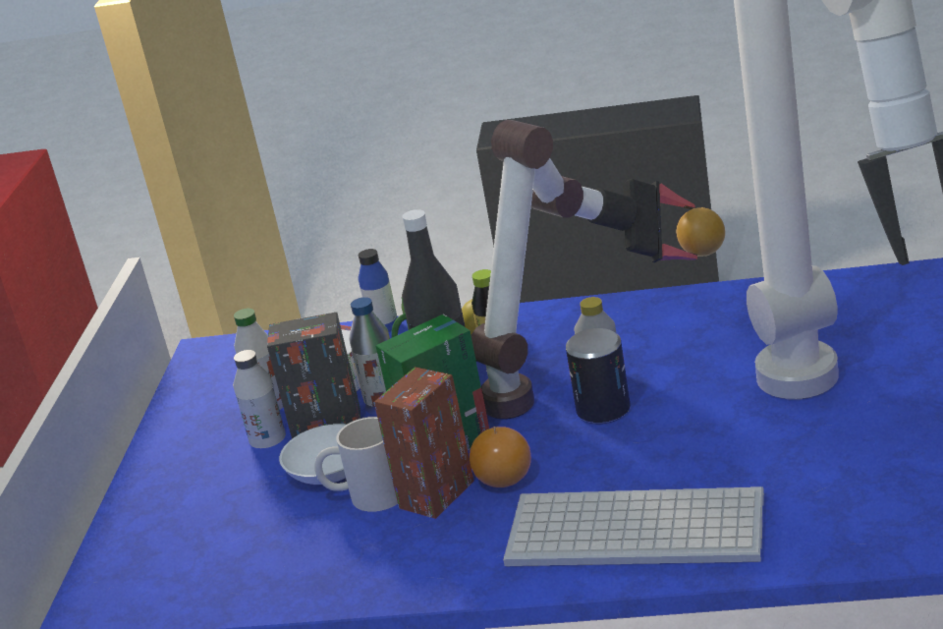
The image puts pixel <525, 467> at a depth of 2.00 m.
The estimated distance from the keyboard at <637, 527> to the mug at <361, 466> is 0.36 m.
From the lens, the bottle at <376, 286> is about 2.40 m away.
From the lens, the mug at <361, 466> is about 2.00 m away.
